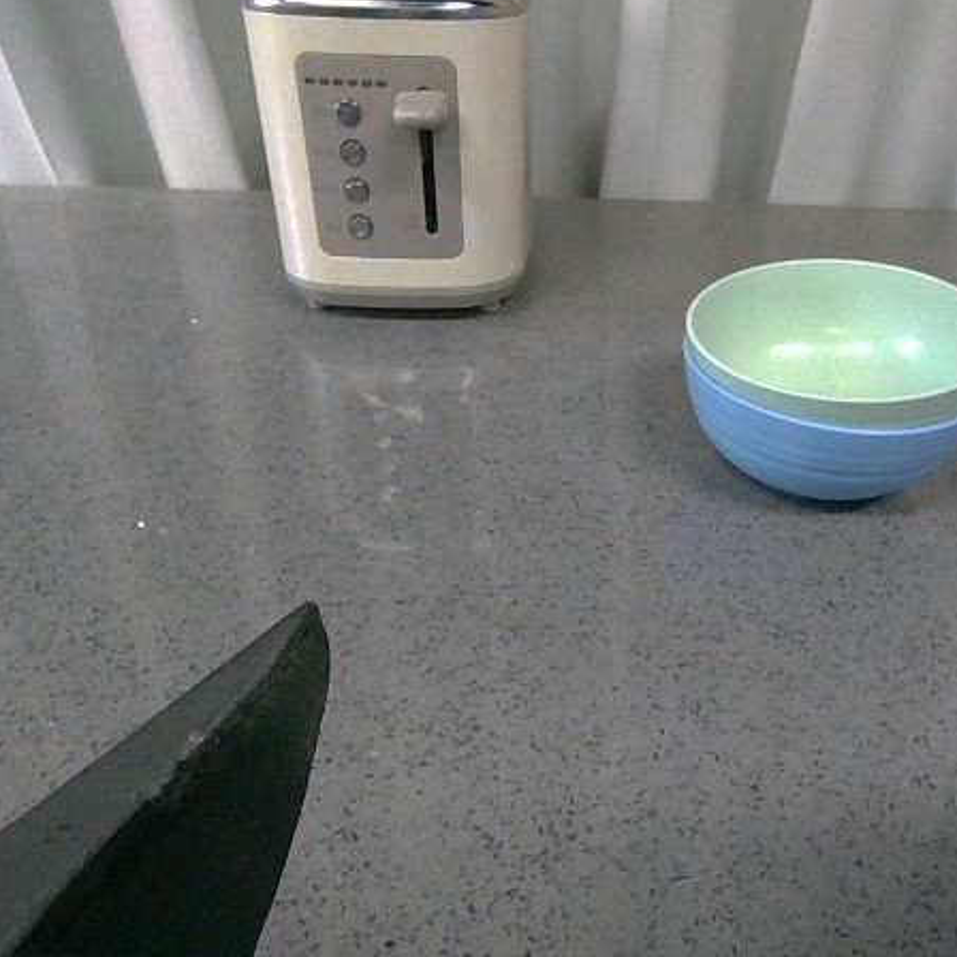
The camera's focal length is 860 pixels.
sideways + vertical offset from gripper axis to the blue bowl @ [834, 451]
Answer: 88 millimetres right, 101 millimetres down
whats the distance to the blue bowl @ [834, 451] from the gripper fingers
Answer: 259 millimetres
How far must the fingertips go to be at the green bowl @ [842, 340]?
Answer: 370 millimetres
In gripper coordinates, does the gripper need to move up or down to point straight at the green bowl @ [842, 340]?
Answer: down
